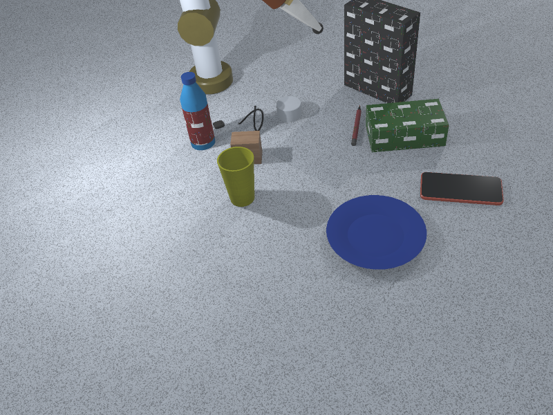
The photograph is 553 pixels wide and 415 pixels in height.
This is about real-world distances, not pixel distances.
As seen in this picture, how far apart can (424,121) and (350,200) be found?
25.3cm

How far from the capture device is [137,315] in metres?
1.011

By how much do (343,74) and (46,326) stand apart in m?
0.921

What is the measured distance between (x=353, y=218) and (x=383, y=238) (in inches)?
2.91

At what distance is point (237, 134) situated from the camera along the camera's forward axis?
124.3 centimetres

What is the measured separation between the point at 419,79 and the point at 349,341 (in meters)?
0.765

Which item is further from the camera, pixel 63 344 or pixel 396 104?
pixel 396 104

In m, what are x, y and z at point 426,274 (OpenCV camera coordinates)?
(0.267, 0.118, 1.018)

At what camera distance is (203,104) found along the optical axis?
1.232m

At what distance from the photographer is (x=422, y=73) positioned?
1.443 metres

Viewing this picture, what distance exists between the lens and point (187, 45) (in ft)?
5.369

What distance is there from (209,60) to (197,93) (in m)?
0.233

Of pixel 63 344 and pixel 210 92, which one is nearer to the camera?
pixel 63 344

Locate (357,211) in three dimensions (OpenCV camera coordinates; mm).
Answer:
(158, 7, 1124)

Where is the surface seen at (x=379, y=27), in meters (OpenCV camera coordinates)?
(0.225, -0.393, 1.251)

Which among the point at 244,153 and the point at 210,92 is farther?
the point at 210,92

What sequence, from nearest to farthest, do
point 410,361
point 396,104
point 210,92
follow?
1. point 410,361
2. point 396,104
3. point 210,92

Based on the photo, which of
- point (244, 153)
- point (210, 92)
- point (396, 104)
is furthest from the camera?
point (210, 92)

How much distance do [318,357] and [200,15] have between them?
2.684 ft

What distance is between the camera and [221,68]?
4.792 ft

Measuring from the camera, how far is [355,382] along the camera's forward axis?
2.914ft

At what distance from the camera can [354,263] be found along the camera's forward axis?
102.7 cm

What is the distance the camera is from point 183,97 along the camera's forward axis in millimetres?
1219
